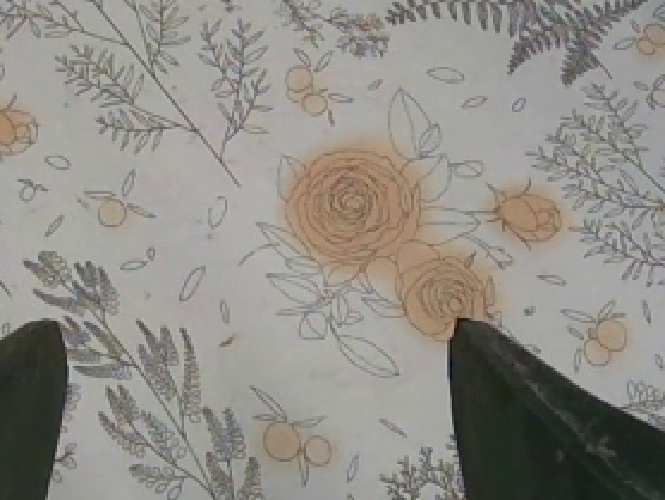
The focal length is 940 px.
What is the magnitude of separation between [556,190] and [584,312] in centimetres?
4.1

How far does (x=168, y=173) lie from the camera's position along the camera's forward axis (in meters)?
0.302

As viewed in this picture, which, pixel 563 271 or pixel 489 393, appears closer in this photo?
pixel 489 393

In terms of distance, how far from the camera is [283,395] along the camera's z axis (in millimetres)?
283

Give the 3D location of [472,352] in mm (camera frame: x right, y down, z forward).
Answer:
(20, 15, 138)

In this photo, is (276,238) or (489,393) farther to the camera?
(276,238)

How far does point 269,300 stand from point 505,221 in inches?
3.15

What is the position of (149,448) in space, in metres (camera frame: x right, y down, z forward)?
(-0.054, 0.058, 0.276)

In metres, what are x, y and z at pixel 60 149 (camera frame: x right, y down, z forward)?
(-0.089, -0.033, 0.301)

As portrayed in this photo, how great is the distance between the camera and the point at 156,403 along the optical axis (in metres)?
0.280

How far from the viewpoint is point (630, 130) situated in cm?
31.9

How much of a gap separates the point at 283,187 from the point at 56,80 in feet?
0.280

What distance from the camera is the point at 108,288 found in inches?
11.37

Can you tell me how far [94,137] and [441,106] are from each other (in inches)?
4.55

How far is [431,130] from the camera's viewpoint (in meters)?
0.313

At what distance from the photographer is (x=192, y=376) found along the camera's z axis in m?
0.283

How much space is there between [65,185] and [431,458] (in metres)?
0.142

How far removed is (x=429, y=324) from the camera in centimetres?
29.4

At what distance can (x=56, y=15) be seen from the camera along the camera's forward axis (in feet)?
1.037

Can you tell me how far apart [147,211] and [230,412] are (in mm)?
69
